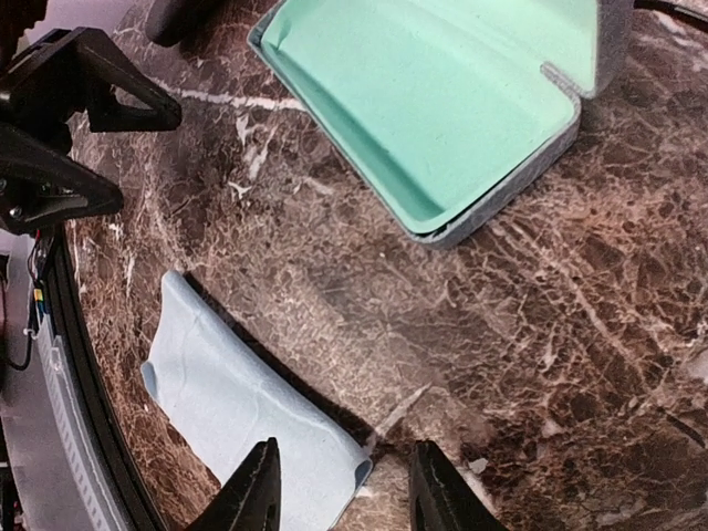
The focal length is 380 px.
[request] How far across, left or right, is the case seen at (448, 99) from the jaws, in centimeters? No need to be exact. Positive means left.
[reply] -4
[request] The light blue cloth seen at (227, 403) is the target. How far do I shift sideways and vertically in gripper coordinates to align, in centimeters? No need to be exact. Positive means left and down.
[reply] [5, 3]
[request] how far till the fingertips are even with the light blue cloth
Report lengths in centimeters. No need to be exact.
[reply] 5
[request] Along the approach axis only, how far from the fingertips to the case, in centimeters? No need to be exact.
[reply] 8
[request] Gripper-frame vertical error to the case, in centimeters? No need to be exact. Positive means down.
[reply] -9
